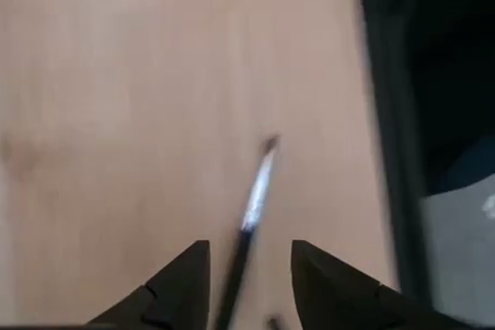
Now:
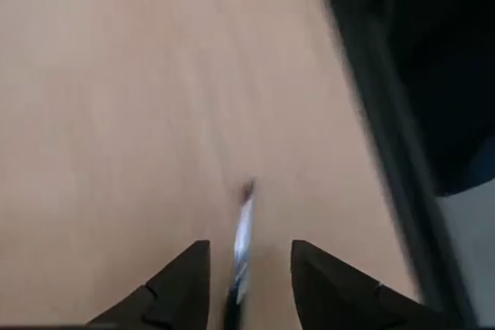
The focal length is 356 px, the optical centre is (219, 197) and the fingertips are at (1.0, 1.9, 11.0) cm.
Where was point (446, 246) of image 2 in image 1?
[421, 239]
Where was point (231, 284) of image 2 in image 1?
[246, 219]
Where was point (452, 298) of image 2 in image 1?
[425, 287]
